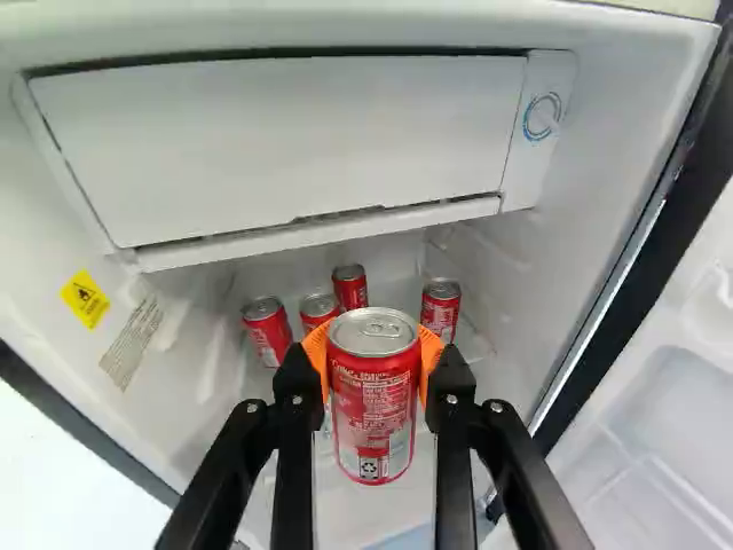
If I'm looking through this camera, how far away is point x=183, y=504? The depth is 8.3 centimetres.
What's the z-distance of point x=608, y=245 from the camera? Approximately 24.0 centimetres.
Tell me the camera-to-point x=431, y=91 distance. Estimated at 20.4 centimetres.
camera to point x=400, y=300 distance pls Point x=400, y=300 sits about 58.6 centimetres away.
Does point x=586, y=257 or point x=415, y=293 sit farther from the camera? That would be point x=415, y=293.
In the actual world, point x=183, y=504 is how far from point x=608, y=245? 32.6 centimetres or so.
